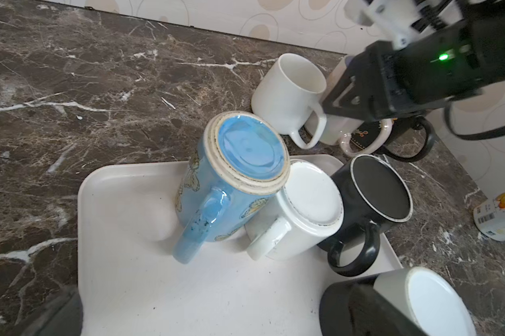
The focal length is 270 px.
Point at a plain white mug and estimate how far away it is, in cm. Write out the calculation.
Position in the image: (288, 92)
Endpoints: (264, 76), (326, 119)
Size in the image = sqrt((326 - 264)^2 + (119 - 76)^2) = 75 px
Physical size ≈ 10.6 cm
Distance = focal length * physical size / size in the image = 270 * 10.6 / 75 = 38.2 cm
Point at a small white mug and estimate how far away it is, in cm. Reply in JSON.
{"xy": [302, 215], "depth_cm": 25.5}
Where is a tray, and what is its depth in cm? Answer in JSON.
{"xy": [213, 322], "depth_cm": 25.4}
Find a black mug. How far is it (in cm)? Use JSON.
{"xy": [377, 198], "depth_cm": 28.2}
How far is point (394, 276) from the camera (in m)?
0.240
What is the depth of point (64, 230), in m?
0.256
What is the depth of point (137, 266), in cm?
25.8
